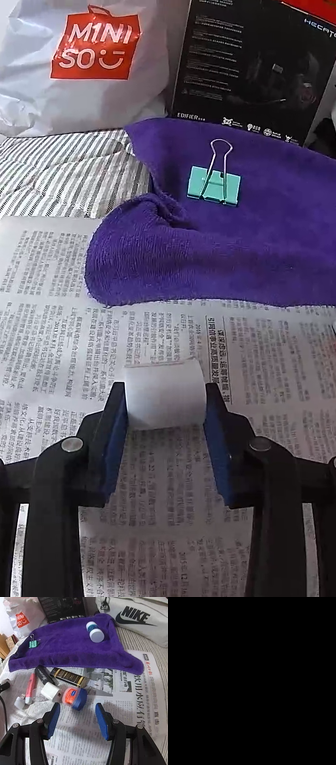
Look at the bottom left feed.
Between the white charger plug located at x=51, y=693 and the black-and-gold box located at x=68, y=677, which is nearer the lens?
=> The white charger plug sits closer.
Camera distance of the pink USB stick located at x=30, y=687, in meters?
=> 0.163 m from the camera.
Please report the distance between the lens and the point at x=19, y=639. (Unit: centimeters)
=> Maybe 38.6 cm.
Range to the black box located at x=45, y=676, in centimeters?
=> 17.1 cm or so.
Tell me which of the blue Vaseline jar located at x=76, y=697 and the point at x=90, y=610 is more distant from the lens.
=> That would be the point at x=90, y=610.
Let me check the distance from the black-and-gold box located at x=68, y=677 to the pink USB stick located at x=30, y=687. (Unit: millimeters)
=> About 92 mm, straight-line.
